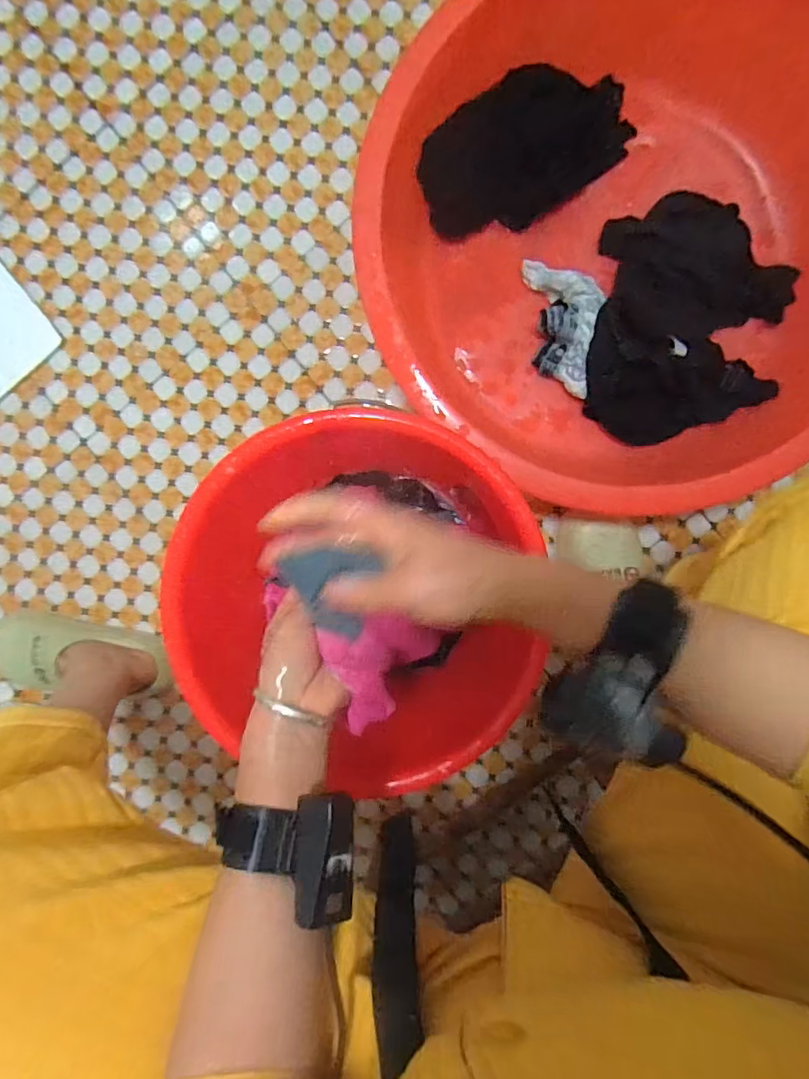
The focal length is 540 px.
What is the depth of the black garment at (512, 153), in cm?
65.8
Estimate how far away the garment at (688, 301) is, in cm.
64.9
